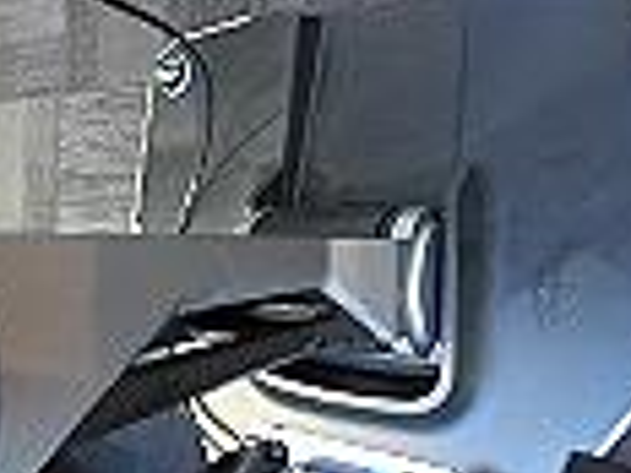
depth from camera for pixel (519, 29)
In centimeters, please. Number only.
42.3
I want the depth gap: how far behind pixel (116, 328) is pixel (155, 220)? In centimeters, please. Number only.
45.3
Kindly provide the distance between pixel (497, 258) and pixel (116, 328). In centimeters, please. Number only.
33.1
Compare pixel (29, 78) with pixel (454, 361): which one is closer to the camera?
pixel (454, 361)
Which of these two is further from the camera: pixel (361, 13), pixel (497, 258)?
pixel (361, 13)
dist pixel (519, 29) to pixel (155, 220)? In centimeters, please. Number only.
46.4
